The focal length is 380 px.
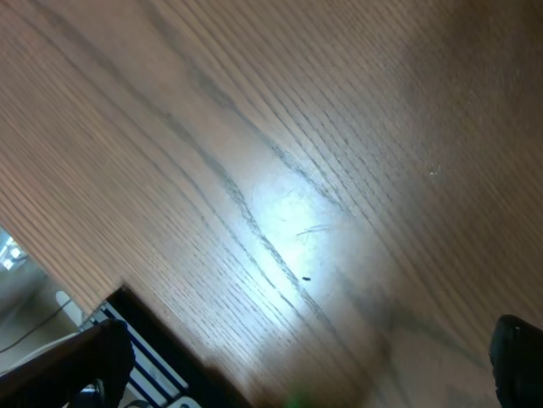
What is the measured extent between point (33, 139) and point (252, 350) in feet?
0.837

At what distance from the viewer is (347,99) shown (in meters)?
0.237

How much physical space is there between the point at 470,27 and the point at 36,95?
1.043 ft

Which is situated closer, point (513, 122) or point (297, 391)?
point (513, 122)

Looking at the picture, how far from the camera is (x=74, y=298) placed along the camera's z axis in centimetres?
37.5

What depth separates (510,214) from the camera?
8.87 inches

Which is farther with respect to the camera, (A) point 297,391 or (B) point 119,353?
(A) point 297,391

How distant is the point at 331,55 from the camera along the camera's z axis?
232 millimetres

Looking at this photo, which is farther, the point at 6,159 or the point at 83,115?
the point at 6,159

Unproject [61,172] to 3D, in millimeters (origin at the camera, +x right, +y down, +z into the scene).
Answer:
(-176, -27, 332)

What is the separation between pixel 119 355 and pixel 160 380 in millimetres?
282

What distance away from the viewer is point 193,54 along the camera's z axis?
0.857ft

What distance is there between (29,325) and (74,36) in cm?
172.0

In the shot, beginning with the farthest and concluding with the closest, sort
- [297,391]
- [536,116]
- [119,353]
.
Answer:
[297,391] → [536,116] → [119,353]

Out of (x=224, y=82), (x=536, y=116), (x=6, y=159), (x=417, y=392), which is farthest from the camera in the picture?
(x=6, y=159)

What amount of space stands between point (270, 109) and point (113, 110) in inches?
4.93

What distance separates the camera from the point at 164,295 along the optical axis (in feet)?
1.110

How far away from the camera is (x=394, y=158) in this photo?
23.8 cm

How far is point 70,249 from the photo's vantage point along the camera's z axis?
35.7 centimetres

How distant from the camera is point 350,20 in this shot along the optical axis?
0.223m

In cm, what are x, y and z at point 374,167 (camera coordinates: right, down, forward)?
(6.8, -2.4, 24.5)

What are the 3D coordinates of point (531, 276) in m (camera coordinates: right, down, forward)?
(0.170, 0.047, 0.232)

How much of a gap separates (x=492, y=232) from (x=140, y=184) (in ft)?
0.849
